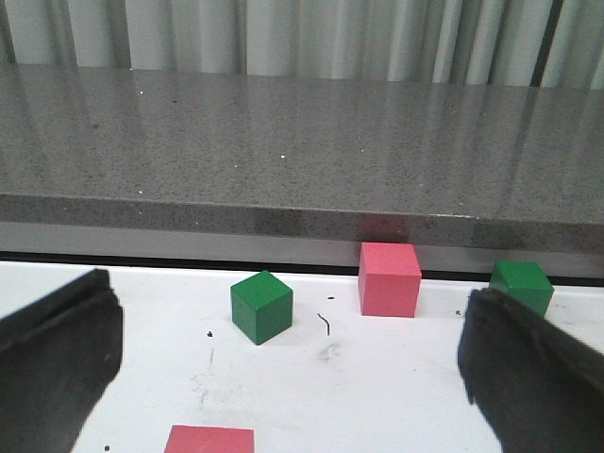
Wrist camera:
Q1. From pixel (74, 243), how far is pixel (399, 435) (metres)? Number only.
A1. 0.444

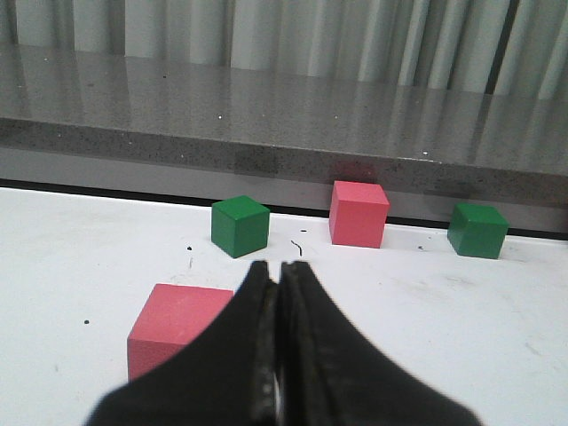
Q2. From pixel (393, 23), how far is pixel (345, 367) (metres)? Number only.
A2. 1.189

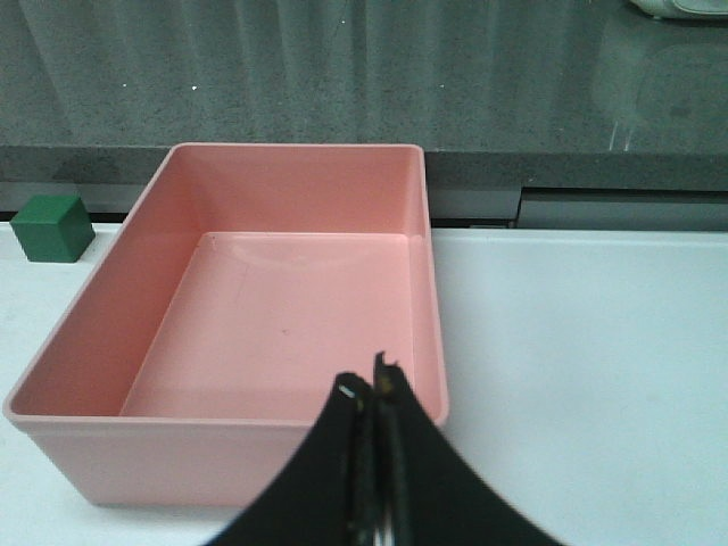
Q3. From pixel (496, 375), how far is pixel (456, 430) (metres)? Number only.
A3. 0.063

